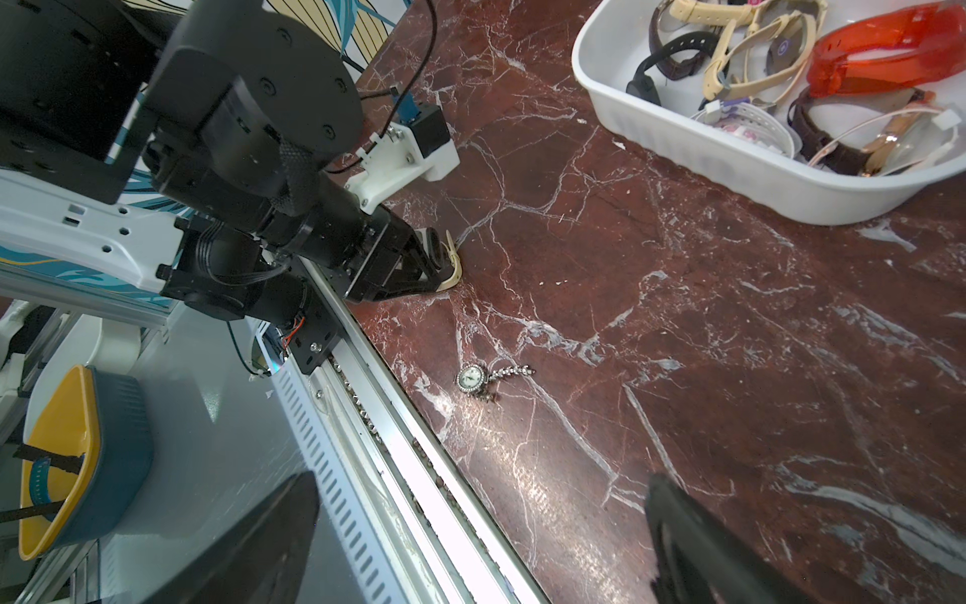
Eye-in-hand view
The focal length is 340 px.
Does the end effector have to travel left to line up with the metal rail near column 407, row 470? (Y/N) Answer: Y.
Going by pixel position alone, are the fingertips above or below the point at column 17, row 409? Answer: Below.
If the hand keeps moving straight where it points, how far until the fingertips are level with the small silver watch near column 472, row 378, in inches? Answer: Around 6.9 in.
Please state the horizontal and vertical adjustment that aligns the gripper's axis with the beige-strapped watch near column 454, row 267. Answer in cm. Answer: Left: 2.3 cm / down: 3.9 cm.
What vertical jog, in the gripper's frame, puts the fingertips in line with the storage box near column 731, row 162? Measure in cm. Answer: Up: 6.3 cm.
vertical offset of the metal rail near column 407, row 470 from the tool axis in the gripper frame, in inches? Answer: Down: 7.3 in.
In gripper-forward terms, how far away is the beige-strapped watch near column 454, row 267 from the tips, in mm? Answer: Around 255 mm.
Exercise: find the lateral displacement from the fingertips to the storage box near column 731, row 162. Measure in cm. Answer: Right: 16.2 cm.
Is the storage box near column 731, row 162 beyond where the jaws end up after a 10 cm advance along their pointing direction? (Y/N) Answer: Y.
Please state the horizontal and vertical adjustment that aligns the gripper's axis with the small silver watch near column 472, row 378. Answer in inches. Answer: Left: 0.1 in / down: 4.1 in.
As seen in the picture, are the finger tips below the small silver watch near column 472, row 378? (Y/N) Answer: Y.
